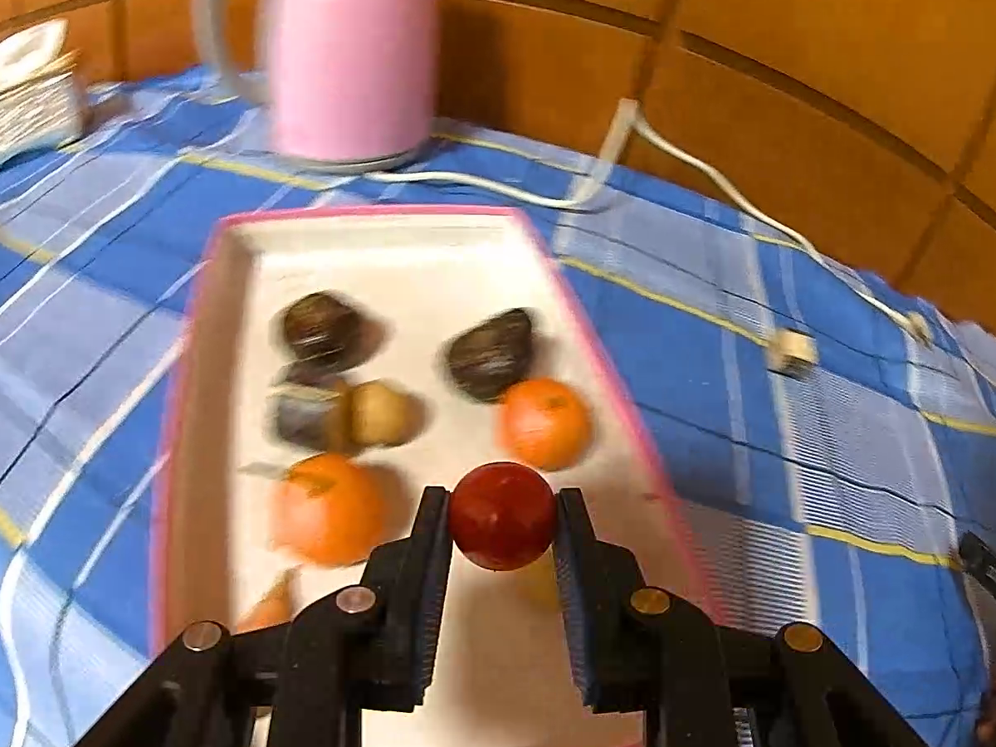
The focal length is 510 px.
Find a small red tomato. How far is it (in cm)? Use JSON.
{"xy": [504, 526], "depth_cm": 10.6}
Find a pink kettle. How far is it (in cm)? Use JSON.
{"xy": [346, 22], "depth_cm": 29.0}
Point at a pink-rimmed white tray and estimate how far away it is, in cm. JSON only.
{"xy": [383, 242], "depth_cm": 30.7}
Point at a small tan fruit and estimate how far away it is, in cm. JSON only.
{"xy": [379, 412], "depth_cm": 20.2}
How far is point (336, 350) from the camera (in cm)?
22.5
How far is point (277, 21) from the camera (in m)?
0.287
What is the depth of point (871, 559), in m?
0.224
